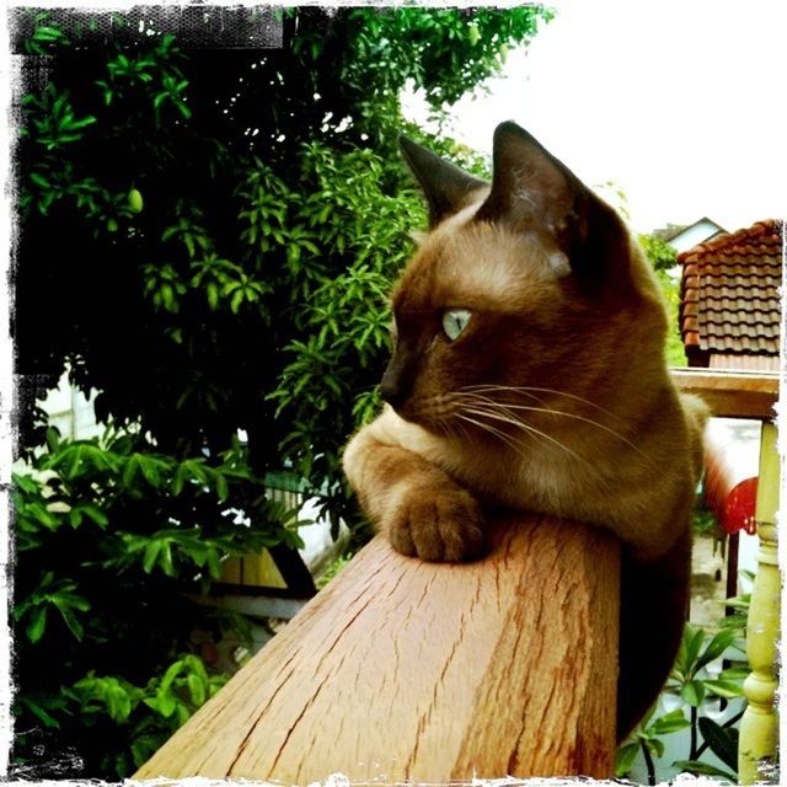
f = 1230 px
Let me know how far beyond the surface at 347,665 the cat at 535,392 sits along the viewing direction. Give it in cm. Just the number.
14.4

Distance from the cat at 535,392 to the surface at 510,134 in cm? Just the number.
11.3

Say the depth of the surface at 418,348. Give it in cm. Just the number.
55.8

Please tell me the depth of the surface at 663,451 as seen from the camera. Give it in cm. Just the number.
57.3

